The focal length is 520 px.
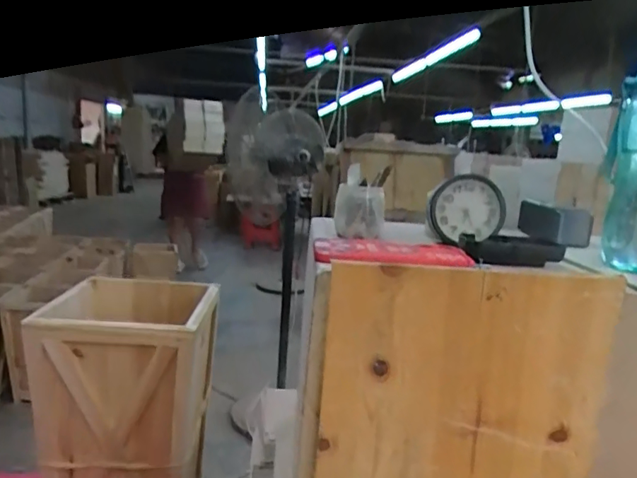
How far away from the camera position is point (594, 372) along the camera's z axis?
0.520 meters

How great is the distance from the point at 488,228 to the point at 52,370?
65.5 centimetres

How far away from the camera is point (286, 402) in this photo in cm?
113.3

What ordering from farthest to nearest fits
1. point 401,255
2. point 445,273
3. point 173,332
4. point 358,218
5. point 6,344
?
1. point 6,344
2. point 173,332
3. point 358,218
4. point 401,255
5. point 445,273

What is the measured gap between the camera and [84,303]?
2.972 ft

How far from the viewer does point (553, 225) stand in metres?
0.710

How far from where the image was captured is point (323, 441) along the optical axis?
520mm

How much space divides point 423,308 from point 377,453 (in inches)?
6.15

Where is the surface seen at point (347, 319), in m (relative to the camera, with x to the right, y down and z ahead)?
(0.028, 0.077, 0.498)

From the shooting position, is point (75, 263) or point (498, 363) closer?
point (498, 363)

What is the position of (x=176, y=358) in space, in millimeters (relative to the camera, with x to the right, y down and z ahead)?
(-215, 181, 789)

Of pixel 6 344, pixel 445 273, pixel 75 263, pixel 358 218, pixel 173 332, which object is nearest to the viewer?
pixel 445 273

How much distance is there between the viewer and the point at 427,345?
0.505 meters

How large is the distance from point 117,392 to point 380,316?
1.646ft

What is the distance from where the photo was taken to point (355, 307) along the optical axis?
49.6cm

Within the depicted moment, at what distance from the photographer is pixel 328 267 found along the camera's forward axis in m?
0.506

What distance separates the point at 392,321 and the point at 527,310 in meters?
0.131

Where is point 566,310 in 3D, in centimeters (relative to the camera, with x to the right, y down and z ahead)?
(24.2, 6.9, 50.6)

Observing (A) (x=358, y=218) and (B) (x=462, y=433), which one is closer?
(B) (x=462, y=433)

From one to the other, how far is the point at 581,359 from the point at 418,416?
0.564ft

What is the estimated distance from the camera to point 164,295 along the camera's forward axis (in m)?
0.968

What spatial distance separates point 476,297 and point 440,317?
0.039 metres

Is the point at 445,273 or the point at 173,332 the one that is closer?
the point at 445,273
